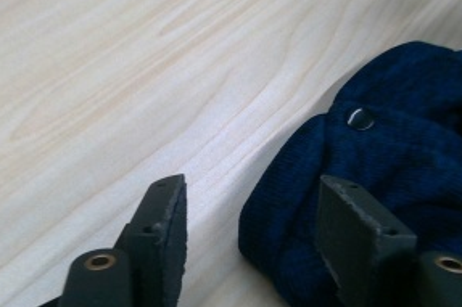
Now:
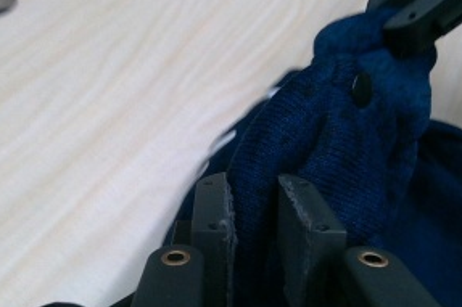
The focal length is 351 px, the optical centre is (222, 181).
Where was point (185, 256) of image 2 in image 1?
on the gripper
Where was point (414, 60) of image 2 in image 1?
moved
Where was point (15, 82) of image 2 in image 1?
[173, 49]
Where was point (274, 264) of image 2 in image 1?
moved
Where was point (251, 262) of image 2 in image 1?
moved
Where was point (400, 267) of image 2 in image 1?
on the gripper
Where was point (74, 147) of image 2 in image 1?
[264, 168]
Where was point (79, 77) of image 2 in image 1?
[259, 59]
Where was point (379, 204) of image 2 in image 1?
moved
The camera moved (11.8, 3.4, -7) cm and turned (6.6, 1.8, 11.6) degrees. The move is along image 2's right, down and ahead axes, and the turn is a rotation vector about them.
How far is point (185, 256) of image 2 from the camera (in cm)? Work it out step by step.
Match in image 1: it moves with the camera, so can't triangulate
Estimated depth ≈ 7.2 cm
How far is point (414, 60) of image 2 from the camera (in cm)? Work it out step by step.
Match in image 1: it moved, so can't triangulate
Estimated depth ≈ 16.1 cm
